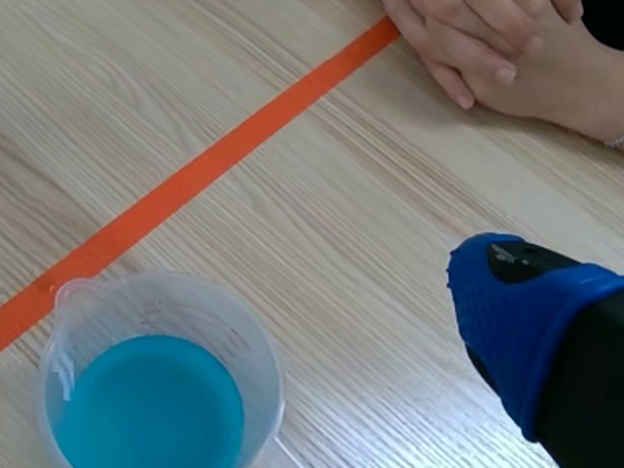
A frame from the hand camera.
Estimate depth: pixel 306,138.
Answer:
I'd say 17 in.
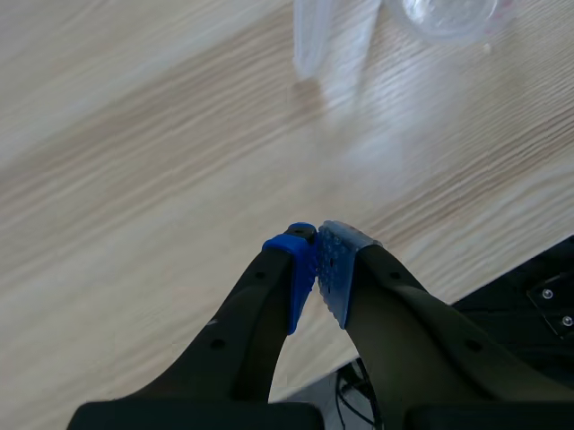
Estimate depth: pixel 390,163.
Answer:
I'd say 7 in.
